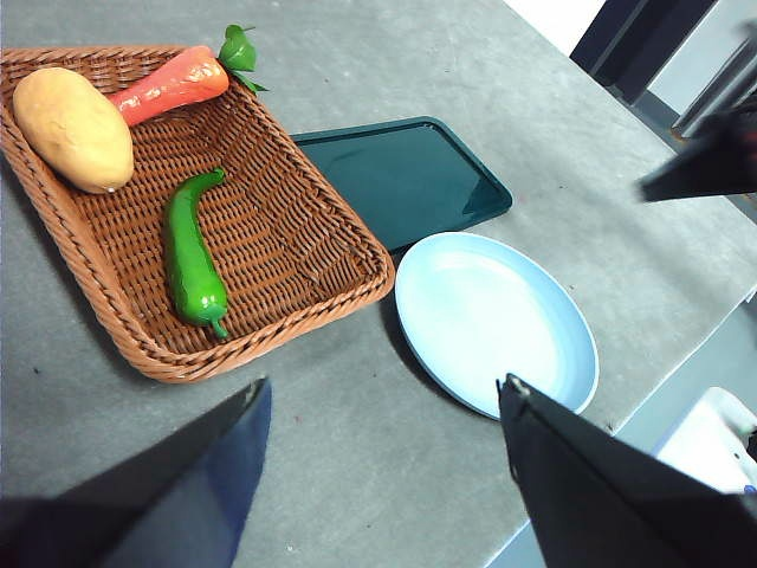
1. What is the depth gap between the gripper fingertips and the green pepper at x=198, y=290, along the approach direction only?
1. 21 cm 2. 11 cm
1
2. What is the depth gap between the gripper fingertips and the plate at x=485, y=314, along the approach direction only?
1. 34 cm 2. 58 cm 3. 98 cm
1
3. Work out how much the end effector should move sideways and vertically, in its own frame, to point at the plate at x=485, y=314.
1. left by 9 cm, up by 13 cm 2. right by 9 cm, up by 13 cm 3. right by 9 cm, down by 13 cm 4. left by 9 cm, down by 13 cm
3
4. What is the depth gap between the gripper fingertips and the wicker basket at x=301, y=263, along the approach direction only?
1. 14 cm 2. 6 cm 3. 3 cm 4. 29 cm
4
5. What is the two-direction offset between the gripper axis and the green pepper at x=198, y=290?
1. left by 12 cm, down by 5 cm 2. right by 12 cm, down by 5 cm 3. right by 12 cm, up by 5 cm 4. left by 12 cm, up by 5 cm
1
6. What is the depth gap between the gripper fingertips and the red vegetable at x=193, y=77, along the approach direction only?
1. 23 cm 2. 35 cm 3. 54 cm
2
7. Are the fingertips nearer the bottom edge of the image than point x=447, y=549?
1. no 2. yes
1
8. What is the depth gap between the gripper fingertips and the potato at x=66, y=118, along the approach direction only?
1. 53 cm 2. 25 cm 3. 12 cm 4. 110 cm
2
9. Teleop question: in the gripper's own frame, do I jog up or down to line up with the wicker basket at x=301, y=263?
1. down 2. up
1
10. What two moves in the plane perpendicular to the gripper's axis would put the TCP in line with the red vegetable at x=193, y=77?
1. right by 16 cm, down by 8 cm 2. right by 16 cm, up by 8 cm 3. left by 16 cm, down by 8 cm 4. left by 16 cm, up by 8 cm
4
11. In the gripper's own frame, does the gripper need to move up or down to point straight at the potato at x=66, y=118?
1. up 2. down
1
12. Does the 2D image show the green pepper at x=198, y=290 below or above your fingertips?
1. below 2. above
2
